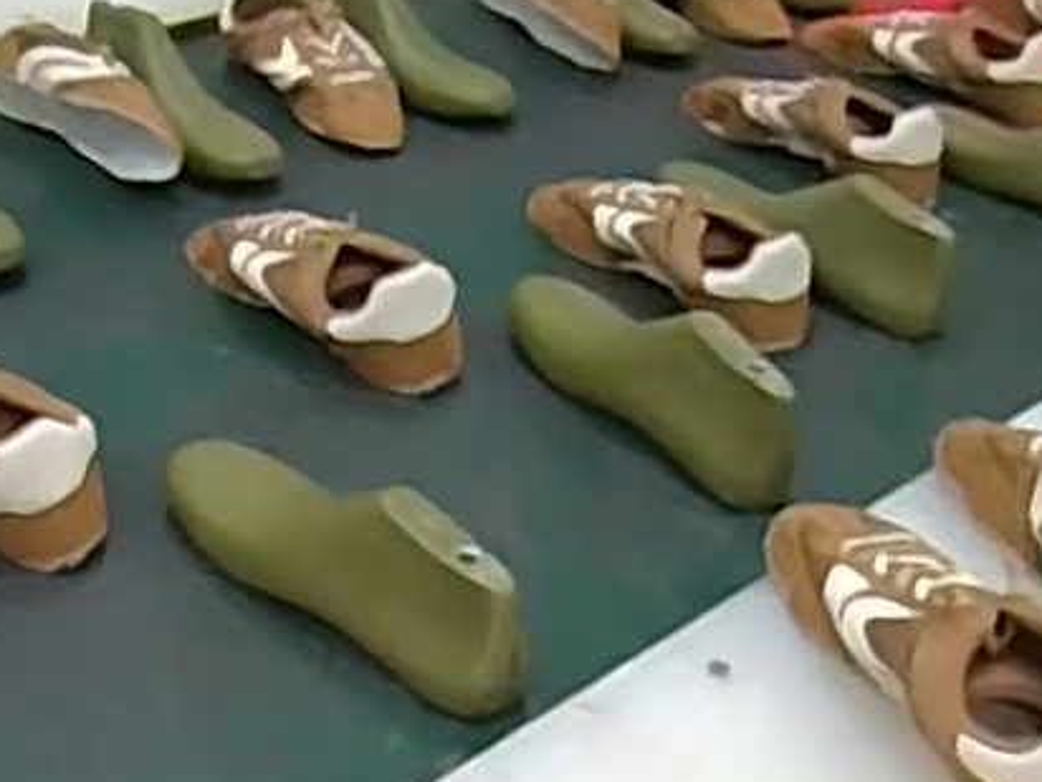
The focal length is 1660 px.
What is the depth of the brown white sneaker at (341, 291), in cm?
113.0
